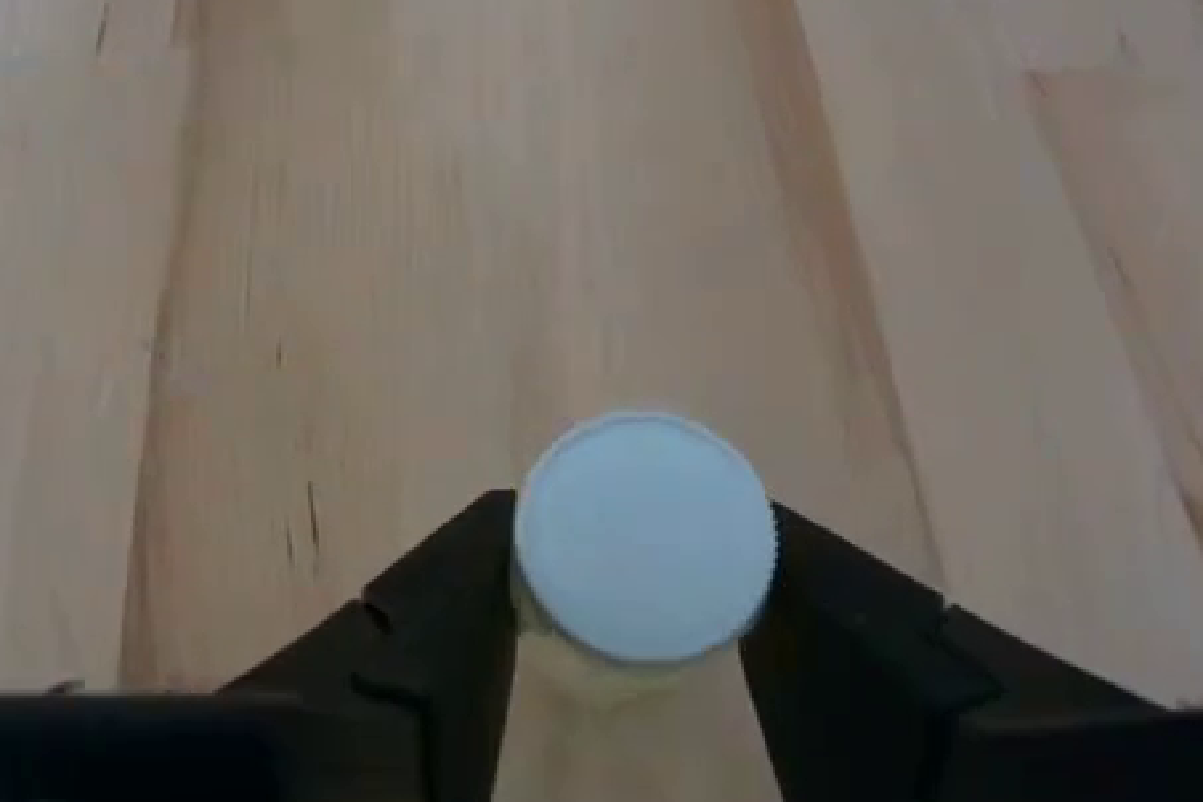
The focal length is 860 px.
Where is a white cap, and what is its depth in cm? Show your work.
Pixel: (643, 535)
Endpoints: (516, 537), (774, 537)
Span in the image = 774 − 516 = 258 px
Actual span ≈ 2.6 cm
Depth = focal length × actual span / span in the image = 860 × 2.6 / 258 = 8.7 cm
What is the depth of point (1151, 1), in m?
0.202
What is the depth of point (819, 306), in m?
0.167
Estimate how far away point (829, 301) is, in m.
0.168
